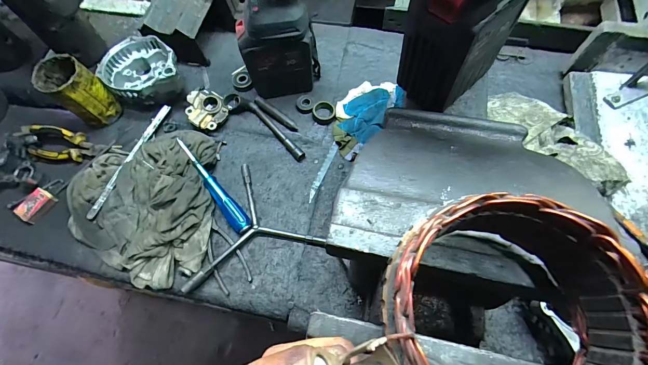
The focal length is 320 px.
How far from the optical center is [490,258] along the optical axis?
0.656ft

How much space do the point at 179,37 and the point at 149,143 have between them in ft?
0.695

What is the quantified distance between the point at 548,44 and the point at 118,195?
840 millimetres

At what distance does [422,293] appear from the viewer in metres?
0.309

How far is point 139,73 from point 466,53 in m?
0.601

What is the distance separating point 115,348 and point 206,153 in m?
1.200

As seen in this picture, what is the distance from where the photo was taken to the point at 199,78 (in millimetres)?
636

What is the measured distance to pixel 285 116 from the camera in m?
0.576

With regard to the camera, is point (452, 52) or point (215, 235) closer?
point (452, 52)

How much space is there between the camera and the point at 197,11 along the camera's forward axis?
0.591m

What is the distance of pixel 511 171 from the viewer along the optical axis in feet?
0.813

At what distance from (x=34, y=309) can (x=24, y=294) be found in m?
0.093

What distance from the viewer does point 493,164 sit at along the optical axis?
9.98 inches

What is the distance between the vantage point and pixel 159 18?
1.932ft

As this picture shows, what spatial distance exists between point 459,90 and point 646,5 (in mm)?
818

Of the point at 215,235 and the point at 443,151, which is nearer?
the point at 443,151

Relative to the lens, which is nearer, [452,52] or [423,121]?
[452,52]

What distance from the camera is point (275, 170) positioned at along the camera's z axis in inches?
21.53

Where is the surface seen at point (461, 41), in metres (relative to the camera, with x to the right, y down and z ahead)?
(0.126, -0.129, 0.289)

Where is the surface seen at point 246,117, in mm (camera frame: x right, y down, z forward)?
(-145, -121, 587)

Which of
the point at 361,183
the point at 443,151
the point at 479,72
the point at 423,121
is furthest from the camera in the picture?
the point at 479,72

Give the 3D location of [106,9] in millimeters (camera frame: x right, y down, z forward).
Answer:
(-483, -383, 698)

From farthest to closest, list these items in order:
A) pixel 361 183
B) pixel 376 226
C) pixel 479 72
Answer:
pixel 479 72, pixel 361 183, pixel 376 226
